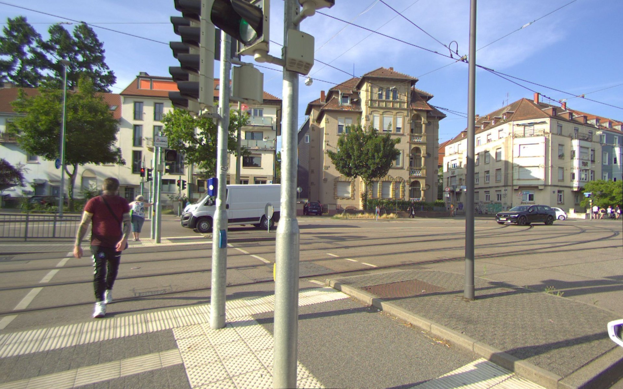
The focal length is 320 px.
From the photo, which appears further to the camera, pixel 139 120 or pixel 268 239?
pixel 139 120

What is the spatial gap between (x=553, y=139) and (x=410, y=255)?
53348 millimetres

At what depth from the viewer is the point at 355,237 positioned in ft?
40.7

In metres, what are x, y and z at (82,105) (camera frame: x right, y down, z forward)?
(-18.88, -7.22, 26.12)

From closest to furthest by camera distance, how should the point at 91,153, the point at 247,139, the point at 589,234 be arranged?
the point at 589,234 → the point at 91,153 → the point at 247,139

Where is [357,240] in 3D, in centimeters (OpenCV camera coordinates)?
(155, 150, 1133)

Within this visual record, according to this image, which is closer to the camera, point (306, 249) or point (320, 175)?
point (306, 249)

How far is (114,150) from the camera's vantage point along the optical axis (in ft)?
97.9

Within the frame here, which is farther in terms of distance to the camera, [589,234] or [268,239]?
[589,234]

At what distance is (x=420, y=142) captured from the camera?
39.0m

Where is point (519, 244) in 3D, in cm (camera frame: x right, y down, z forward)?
(716, 159, 1112)

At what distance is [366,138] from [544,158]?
114ft

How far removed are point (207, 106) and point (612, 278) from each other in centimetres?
802

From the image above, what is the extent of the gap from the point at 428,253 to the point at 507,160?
50.1 metres

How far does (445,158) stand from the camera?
7079cm

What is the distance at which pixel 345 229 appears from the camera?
1500cm

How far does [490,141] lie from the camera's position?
54.5 m

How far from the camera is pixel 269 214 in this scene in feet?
42.8

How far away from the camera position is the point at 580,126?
5203 centimetres

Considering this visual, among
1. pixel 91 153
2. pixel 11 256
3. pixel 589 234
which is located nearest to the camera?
pixel 11 256

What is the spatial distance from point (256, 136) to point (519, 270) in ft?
135

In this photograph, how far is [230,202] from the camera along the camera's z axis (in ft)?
49.4

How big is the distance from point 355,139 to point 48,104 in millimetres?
26757
